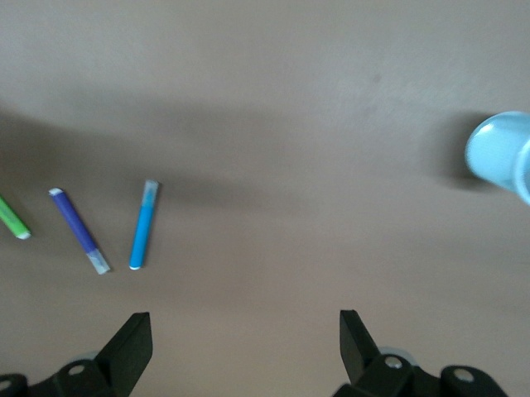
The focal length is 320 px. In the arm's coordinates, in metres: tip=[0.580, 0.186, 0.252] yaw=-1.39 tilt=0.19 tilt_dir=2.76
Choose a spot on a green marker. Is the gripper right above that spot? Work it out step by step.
Green marker: pixel (10, 218)
Where the gripper would land: (276, 191)
Offset right in the picture ≈ -0.369 m
Offset up in the picture ≈ -0.038 m
Picture right, in the arm's axes = (cos(yaw), sin(yaw)) = (cos(-1.39), sin(-1.39)) = (0.180, -0.984)
Picture up, in the arm's axes = (-sin(yaw), cos(yaw)) = (0.984, 0.180)
Move = offset right * picture right + offset up * picture up = -0.369 * (0.180, -0.984) + (-0.038) * (0.984, 0.180) = (-0.104, 0.356) m
Goal = tip + move = (0.580, 0.186) + (-0.104, 0.356) = (0.476, 0.542) m
Length of the move = sqrt((-0.104)^2 + 0.356^2) = 0.371 m
Lined up (within 0.02 m)? 0.371 >= 0.02, so no
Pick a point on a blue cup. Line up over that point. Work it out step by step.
Blue cup: pixel (498, 149)
Where the gripper would land: (276, 191)
Offset right in the picture ≈ 0.225 m
Offset up in the picture ≈ 0.062 m
Picture right, in the arm's axes = (cos(yaw), sin(yaw)) = (cos(-1.39), sin(-1.39)) = (0.180, -0.984)
Picture up, in the arm's axes = (-sin(yaw), cos(yaw)) = (0.984, 0.180)
Move = offset right * picture right + offset up * picture up = 0.225 * (0.180, -0.984) + 0.062 * (0.984, 0.180) = (0.102, -0.210) m
Goal = tip + move = (0.580, 0.186) + (0.102, -0.210) = (0.682, -0.024) m
Length of the move = sqrt(0.102^2 + (-0.210)^2) = 0.233 m
Lined up before moving (within 0.02 m)? 0.233 >= 0.02, so no
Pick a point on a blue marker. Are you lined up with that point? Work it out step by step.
Blue marker: pixel (60, 198)
Where the gripper would land: (276, 191)
Offset right in the picture ≈ -0.290 m
Offset up in the picture ≈ -0.008 m
Picture right, in the arm's axes = (cos(yaw), sin(yaw)) = (cos(-1.39), sin(-1.39)) = (0.180, -0.984)
Picture up, in the arm's axes = (-sin(yaw), cos(yaw)) = (0.984, 0.180)
Move = offset right * picture right + offset up * picture up = -0.290 * (0.180, -0.984) + (-0.008) * (0.984, 0.180) = (-0.060, 0.284) m
Goal = tip + move = (0.580, 0.186) + (-0.060, 0.284) = (0.520, 0.470) m
Length of the move = sqrt((-0.060)^2 + 0.284^2) = 0.290 m
Lined up (within 0.02 m)? 0.290 >= 0.02, so no
